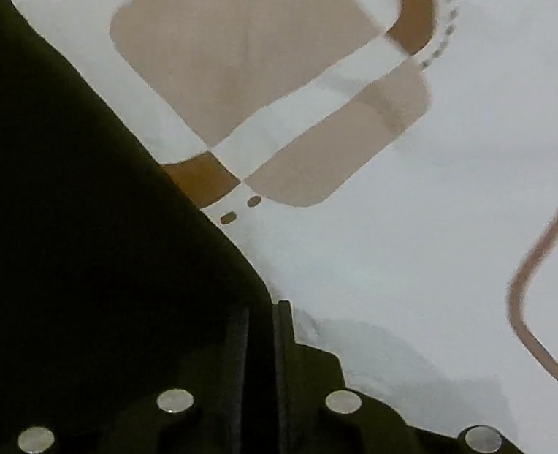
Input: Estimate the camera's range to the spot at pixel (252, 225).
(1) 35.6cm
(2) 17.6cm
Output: 2
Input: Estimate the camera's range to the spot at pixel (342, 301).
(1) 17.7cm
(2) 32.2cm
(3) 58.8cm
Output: 1
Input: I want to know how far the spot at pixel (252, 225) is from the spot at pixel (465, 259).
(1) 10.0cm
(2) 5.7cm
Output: 1
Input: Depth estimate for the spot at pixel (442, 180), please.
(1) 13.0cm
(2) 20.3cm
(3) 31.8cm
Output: 2
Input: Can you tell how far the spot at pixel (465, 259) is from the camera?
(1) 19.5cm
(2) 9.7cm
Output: 1
